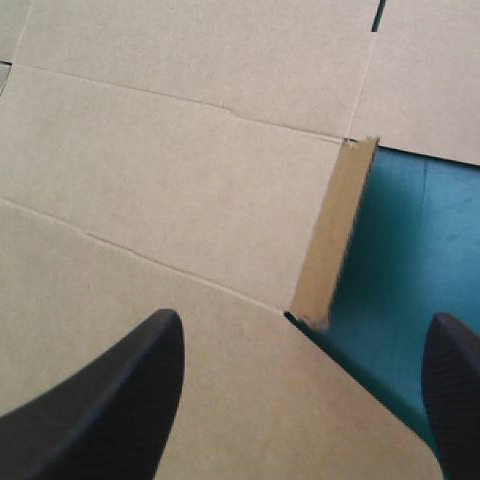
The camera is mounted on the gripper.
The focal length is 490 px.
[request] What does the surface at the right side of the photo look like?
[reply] It is a smooth, dark teal surface with a few faint marks.
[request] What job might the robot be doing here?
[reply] Possibly folding or unfolding cardboard
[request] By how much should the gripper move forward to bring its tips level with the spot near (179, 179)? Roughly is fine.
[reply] Roughly 20 centimetres.
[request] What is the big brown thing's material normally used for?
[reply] Packing and shipping things
